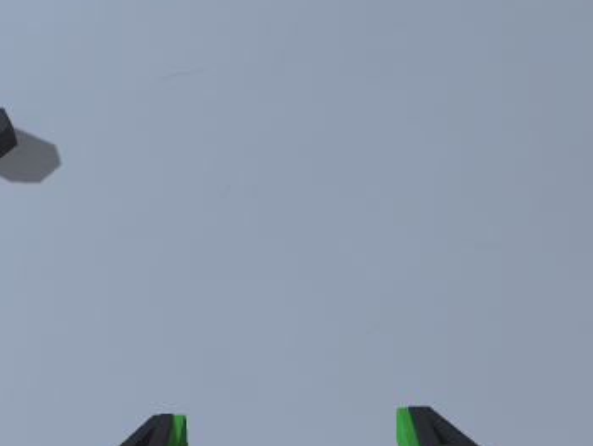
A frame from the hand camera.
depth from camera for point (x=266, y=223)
28.9 cm
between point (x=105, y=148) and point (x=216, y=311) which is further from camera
point (x=105, y=148)
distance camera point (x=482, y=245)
27.4 cm
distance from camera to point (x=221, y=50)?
34.9 cm
